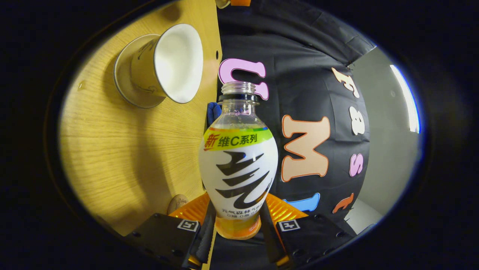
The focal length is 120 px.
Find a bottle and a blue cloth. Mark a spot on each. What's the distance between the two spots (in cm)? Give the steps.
Bottle: pixel (238, 149), depth ≈ 7.3 cm
Blue cloth: pixel (213, 111), depth ≈ 44.0 cm
Difference across the image ≈ 15.7 cm
Depth difference = 44.0 − 7.3 = 36.7 cm
Total distance = √(difference across the image² + depth difference²) = √(15.7² + 36.7²) = 39.9 cm
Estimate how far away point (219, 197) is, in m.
0.083
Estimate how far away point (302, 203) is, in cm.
62.1
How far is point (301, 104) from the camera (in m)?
0.664
